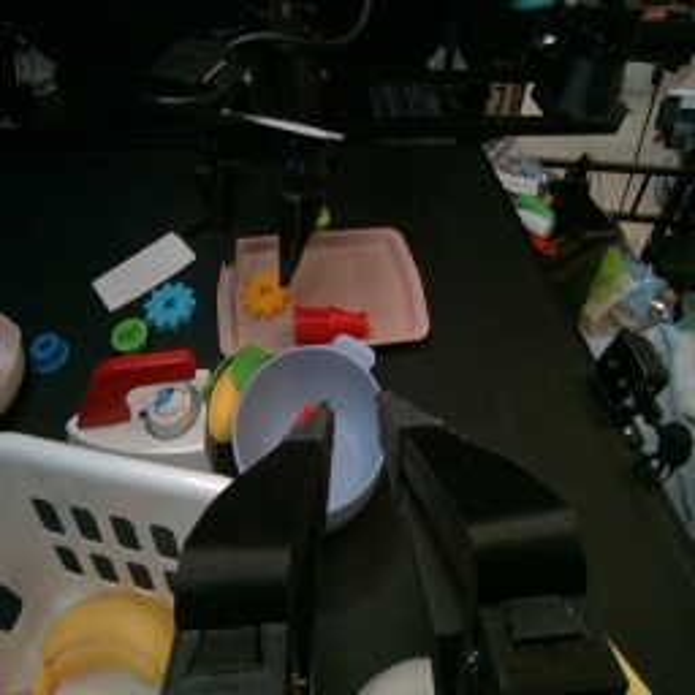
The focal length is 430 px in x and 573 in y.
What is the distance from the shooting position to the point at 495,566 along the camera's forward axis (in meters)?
0.071

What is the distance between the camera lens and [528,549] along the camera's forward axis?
2.80 inches

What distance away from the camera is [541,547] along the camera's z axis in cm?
7.1

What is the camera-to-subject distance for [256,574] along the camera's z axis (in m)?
0.070

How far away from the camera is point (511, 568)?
7.1 cm

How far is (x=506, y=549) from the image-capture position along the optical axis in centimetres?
7.1

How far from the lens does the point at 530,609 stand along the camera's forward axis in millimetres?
70

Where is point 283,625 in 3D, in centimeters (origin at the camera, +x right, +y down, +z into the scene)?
(-1.1, 3.4, 7.0)

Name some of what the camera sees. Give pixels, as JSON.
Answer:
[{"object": "white card", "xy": [142, 272]}]

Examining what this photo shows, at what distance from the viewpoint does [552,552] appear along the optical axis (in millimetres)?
71
